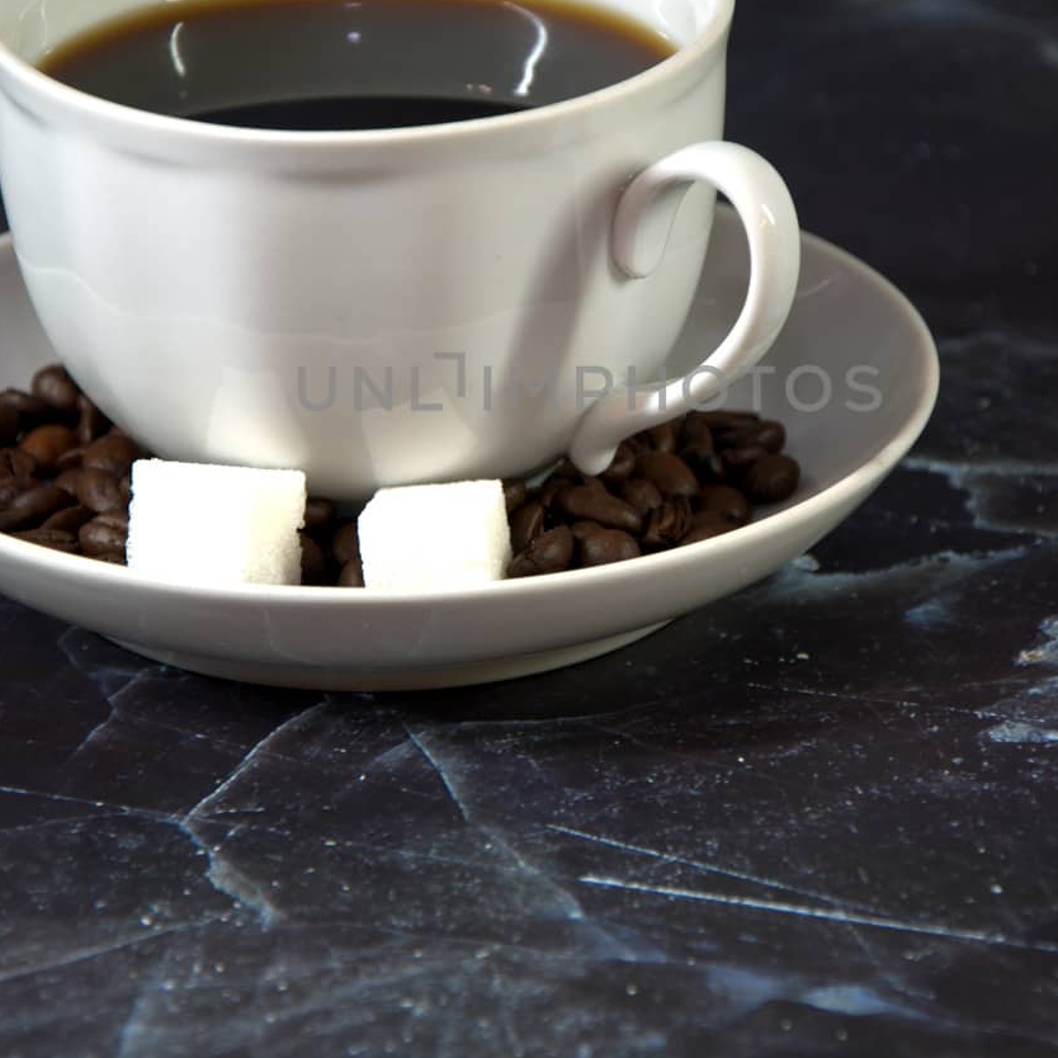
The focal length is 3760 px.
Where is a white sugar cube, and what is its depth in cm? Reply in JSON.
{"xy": [215, 523], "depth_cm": 47.3}
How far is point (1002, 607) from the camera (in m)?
0.512
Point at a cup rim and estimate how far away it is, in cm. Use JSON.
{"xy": [344, 137], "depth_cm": 45.7}
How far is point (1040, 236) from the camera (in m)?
0.638
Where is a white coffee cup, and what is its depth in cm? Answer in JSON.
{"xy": [377, 225], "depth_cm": 46.4}
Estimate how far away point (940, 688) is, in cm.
49.1
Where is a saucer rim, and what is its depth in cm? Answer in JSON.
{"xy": [344, 598], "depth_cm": 44.8}
